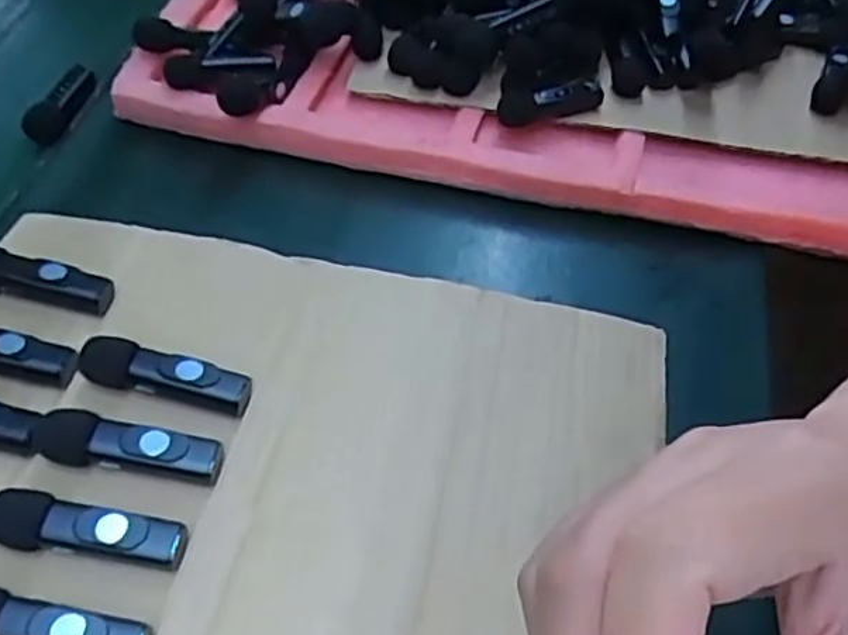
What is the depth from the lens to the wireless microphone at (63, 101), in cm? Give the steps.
Opposite edges: (94, 73), (28, 139)
True size across the line of sight ≈ 5.7 cm
Size in the image = √((94 − 28)² + (139 − 73)²) = 93 px
Focal length ≈ 830 px
Distance from the camera = focal length × true size ÷ size in the image = 830 × 5.7 ÷ 93 = 50.9 cm
